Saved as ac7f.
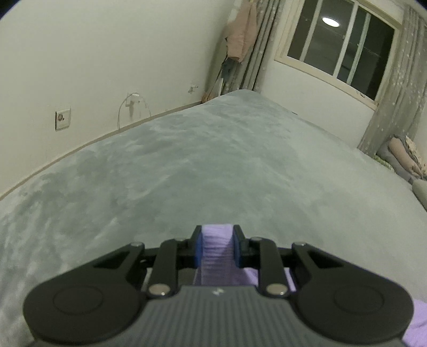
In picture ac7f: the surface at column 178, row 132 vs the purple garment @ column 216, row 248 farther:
surface at column 178, row 132
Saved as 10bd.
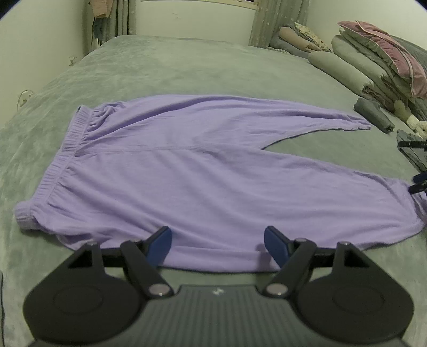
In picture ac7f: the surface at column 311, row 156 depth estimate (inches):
22.6
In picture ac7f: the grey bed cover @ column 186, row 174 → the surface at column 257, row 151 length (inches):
8.7
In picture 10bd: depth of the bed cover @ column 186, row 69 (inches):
19.0
